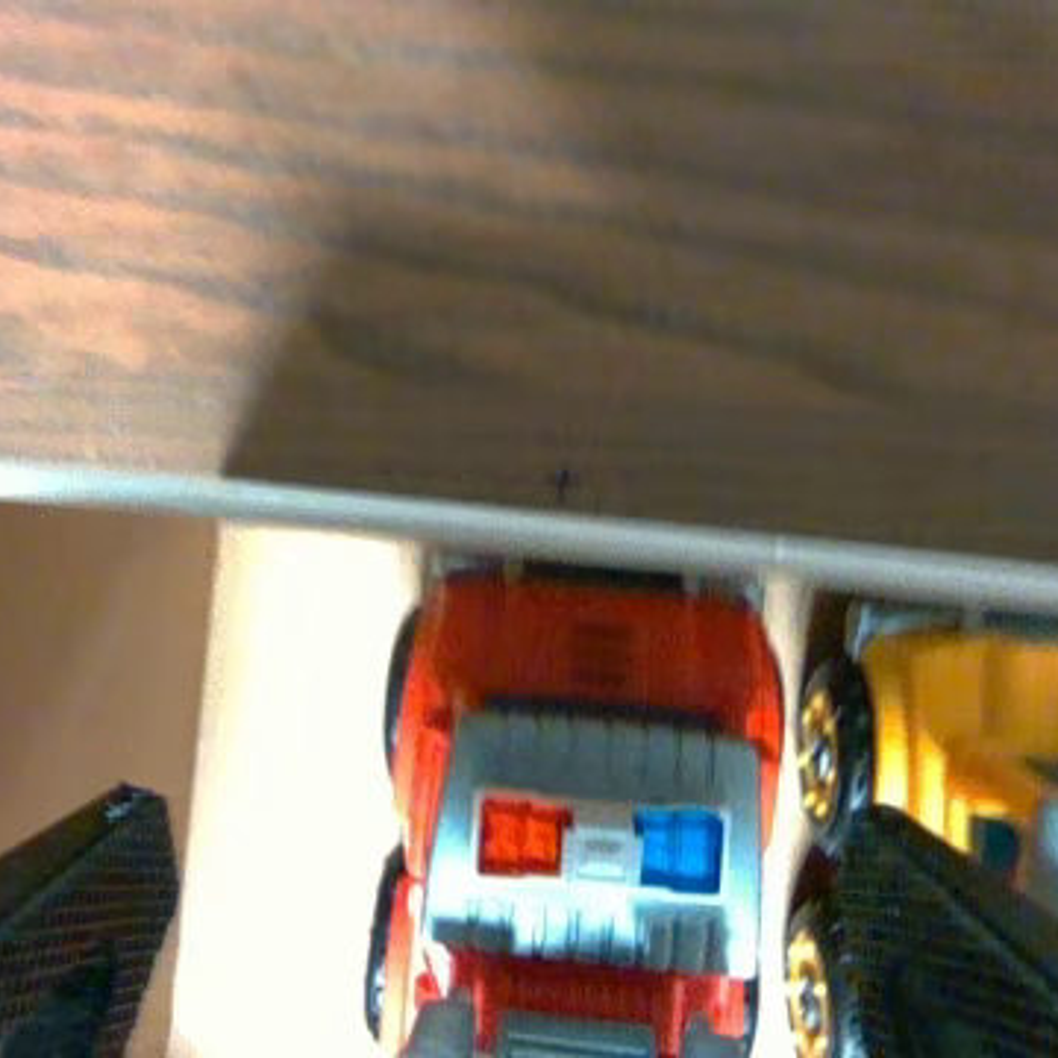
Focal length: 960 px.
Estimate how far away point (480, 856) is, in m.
0.107
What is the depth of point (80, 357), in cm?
18.4
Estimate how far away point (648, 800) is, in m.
0.109
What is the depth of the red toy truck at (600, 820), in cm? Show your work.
True size: about 4.5 cm
Edge pixels: (396, 805), (766, 833)
Size in pixels = sqrt((766 - 396)^2 + (833 - 805)^2) = 371 px
Depth = focal length * true size / size in pixels = 960 * 4.5 / 371 = 11.6 cm
